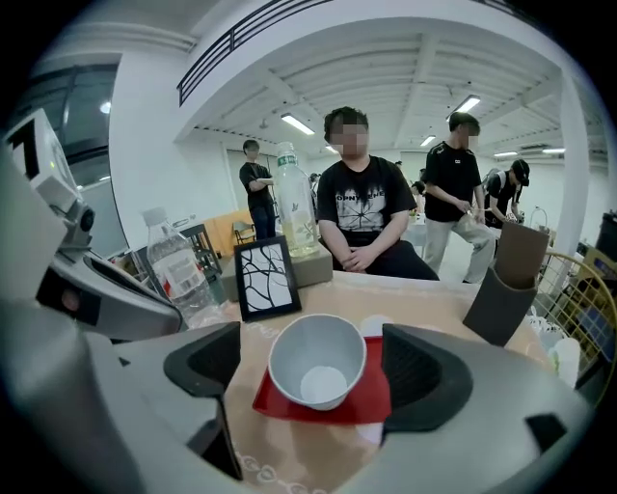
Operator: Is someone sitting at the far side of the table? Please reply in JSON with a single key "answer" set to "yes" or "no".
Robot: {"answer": "yes"}
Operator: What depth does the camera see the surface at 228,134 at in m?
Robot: approx. 2.46 metres
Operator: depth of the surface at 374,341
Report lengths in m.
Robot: approx. 0.17 metres
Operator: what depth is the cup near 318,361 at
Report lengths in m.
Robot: approx. 0.13 metres
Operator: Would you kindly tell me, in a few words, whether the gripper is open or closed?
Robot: The gripper is open
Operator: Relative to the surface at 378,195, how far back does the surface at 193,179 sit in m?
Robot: approx. 1.48 metres
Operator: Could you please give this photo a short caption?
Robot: Pale cup on a red tray
